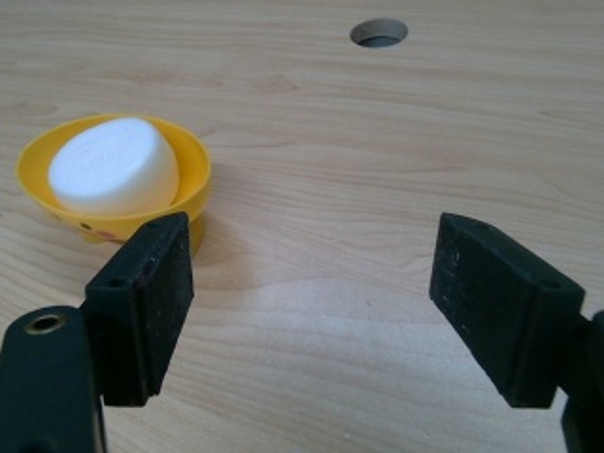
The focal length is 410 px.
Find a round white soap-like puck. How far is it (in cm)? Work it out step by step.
Pixel: (114, 172)
Opposite edges: (50, 166), (176, 166)
Span in the image = 176 - 50 = 126 px
Actual span ≈ 6.6 cm
Depth = focal length * actual span / span in the image = 410 * 6.6 / 126 = 21.5 cm
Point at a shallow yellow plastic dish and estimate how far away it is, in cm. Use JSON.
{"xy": [100, 229], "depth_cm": 20.6}
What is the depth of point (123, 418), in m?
0.193
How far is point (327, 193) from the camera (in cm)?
25.6
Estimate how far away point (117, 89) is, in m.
0.373
